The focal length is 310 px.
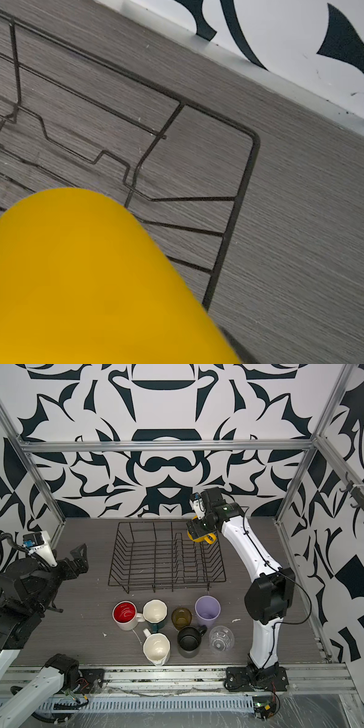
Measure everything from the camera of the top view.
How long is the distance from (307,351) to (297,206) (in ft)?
0.45

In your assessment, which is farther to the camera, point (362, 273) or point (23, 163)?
point (362, 273)

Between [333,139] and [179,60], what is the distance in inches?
7.67

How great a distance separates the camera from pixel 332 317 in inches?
15.79

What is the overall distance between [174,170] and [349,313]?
0.23 m

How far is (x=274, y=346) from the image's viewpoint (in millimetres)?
372

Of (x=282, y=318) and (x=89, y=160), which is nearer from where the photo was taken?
(x=89, y=160)

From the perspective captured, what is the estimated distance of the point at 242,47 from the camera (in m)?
0.42

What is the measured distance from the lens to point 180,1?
37.8 centimetres

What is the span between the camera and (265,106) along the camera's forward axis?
411 millimetres

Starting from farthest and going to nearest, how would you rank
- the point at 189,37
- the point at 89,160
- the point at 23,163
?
the point at 189,37, the point at 89,160, the point at 23,163

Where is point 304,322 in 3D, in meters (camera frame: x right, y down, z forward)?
(0.113, 0.134, 0.388)

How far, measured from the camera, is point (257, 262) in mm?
379

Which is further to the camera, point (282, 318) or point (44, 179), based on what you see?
point (282, 318)

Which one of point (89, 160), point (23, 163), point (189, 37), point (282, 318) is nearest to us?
point (23, 163)

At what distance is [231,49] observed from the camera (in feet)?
1.40

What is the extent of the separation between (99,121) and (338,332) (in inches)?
12.61

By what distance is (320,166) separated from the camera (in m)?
0.42

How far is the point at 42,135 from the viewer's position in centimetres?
30.2

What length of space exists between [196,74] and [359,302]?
0.929ft

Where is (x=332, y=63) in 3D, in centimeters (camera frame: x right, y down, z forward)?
(15.2, -12.4, 41.5)

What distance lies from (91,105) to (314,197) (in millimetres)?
264

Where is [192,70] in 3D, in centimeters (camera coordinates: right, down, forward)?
(0.8, -12.3, 38.3)
